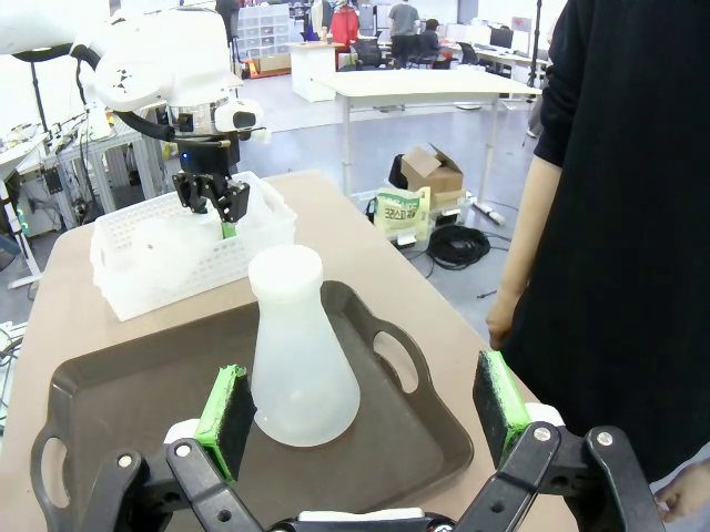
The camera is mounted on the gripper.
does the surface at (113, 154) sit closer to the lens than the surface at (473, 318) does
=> Nope
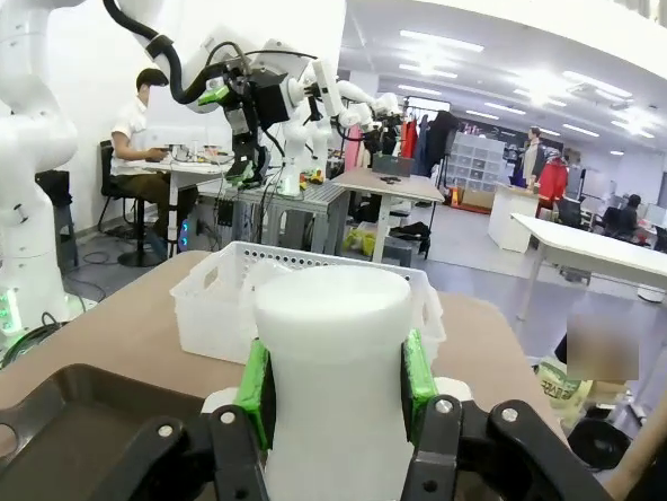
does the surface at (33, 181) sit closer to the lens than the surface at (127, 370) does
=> Nope
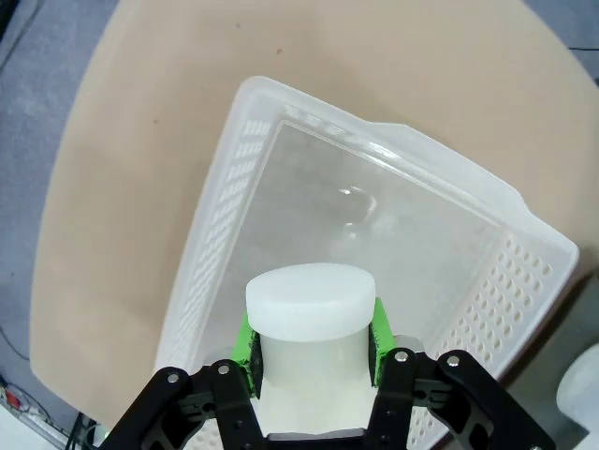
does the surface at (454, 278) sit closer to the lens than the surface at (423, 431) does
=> Nope
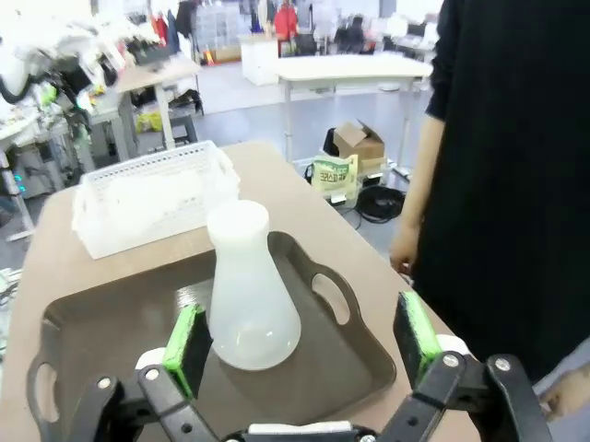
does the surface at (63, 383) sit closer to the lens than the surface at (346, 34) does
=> Yep
